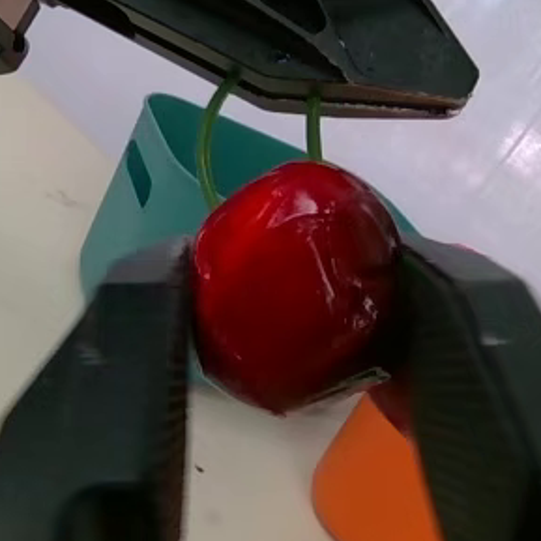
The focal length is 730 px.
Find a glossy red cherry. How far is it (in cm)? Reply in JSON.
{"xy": [292, 240], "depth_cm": 8.6}
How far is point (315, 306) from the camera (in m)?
0.084
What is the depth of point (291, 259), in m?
0.086
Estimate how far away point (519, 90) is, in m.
0.699
